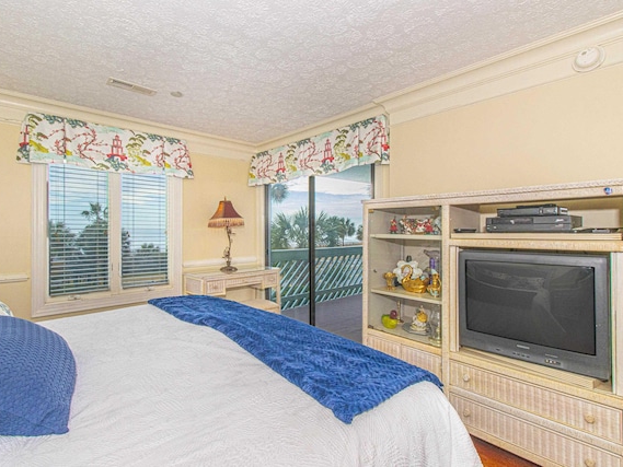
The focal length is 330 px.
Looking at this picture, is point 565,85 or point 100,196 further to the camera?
point 100,196

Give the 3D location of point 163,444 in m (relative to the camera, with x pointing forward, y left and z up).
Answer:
(0.89, 0.41, -0.58)

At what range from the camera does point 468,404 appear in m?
2.09

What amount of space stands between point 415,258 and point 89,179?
10.6 feet

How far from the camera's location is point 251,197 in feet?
14.8

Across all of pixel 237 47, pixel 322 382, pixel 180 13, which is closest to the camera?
pixel 322 382

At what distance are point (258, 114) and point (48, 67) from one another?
1669 millimetres

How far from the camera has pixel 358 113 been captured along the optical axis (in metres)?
3.23

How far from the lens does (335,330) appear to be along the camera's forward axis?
12.5 feet

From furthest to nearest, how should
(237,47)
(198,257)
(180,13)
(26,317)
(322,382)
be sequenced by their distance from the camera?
(198,257)
(26,317)
(237,47)
(180,13)
(322,382)

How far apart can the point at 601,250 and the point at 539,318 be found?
1.54 ft

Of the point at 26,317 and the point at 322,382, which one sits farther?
the point at 26,317

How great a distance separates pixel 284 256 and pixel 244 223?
27.7 inches

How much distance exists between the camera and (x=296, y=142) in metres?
3.90

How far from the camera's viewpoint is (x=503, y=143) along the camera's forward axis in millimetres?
2379

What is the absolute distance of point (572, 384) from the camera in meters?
1.74

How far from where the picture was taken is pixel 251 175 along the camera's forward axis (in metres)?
4.45

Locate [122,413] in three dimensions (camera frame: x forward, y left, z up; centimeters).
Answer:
(103, 61, -58)

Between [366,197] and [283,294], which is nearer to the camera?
[366,197]

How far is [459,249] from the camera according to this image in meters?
2.20

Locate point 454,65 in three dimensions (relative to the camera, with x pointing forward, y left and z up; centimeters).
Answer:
(237, -101, 119)

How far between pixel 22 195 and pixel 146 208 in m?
1.06

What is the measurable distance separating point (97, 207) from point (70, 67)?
1.44 m
